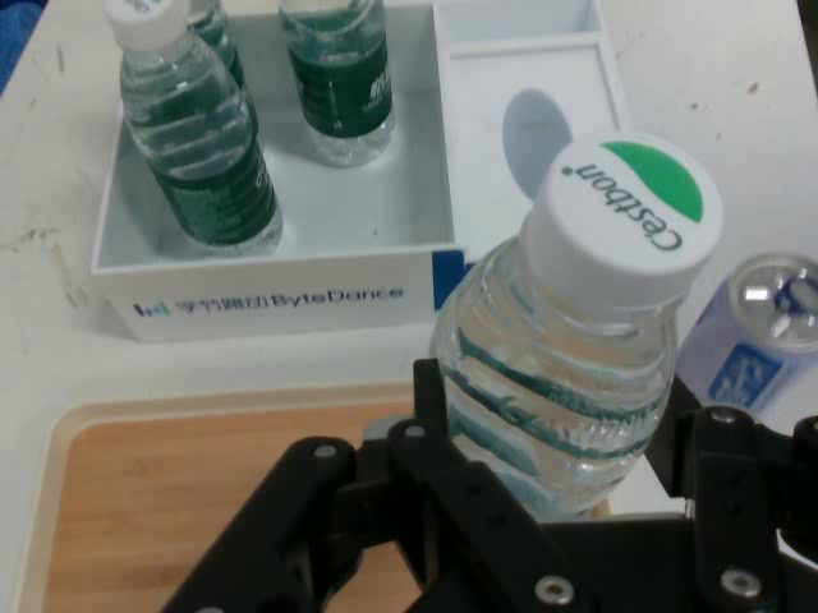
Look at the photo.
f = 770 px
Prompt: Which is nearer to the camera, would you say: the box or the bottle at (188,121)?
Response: The bottle.

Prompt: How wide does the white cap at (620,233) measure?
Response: 0.031 metres.

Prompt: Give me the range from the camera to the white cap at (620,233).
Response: 0.132 metres.

